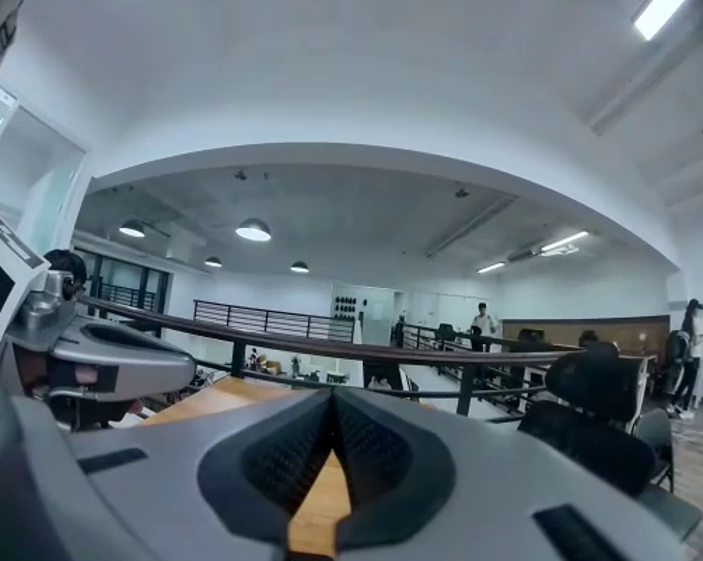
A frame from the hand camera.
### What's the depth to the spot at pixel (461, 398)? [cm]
100.7

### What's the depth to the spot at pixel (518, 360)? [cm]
101.6

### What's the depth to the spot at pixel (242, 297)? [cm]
592.4

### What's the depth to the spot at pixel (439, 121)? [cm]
125.6

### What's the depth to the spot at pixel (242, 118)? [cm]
120.0

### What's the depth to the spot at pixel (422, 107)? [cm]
127.5

